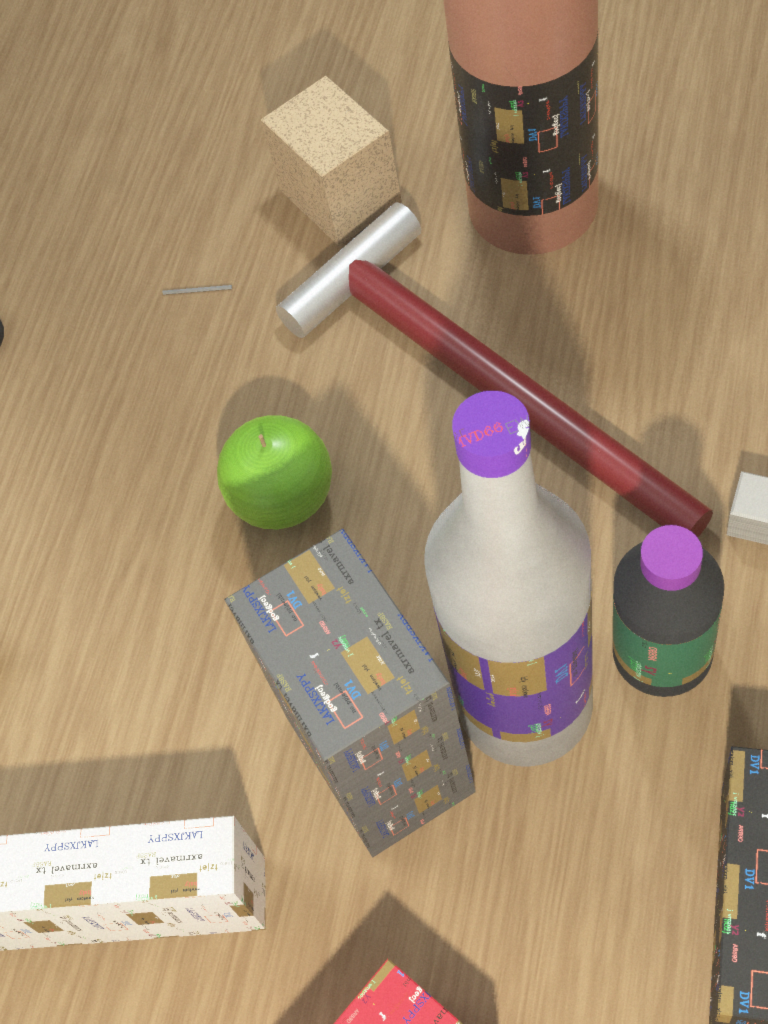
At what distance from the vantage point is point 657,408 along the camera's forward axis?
92.1 centimetres

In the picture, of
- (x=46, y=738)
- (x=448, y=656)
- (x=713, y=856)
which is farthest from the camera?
(x=46, y=738)

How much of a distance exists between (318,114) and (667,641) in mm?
433

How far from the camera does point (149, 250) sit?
1.033 m

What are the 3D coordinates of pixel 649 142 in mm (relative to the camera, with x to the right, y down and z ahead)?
(182, -254, 1021)

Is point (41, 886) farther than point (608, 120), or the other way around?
point (608, 120)

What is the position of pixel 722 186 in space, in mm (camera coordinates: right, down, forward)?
(227, -218, 995)

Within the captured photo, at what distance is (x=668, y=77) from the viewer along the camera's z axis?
1.047m

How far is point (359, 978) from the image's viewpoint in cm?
78.0

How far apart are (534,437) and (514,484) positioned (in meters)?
0.331

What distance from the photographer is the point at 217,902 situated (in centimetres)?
74.3

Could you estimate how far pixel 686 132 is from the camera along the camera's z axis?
102.1 cm

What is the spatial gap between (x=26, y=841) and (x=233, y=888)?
0.366 feet

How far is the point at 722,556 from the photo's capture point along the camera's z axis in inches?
34.17

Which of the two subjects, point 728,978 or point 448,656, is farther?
point 448,656

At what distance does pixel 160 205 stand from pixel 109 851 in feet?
1.618

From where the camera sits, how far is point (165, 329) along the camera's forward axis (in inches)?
39.31
